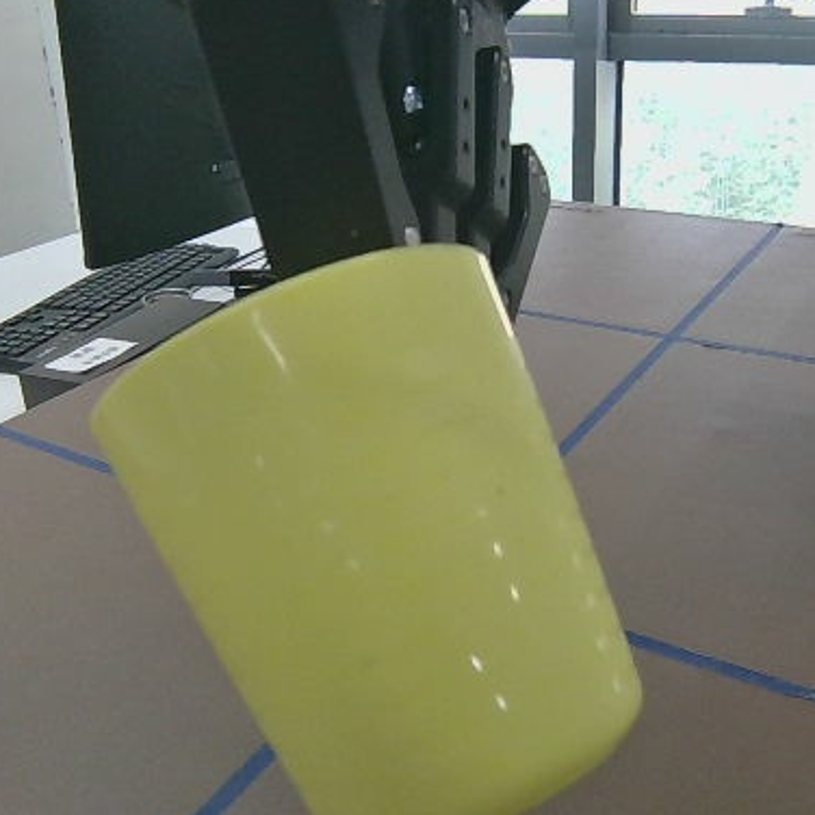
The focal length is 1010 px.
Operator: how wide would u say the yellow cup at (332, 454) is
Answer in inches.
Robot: Somewhere near 2.4 in.
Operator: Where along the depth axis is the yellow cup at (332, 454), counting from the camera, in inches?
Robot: I'd say 5.5 in.
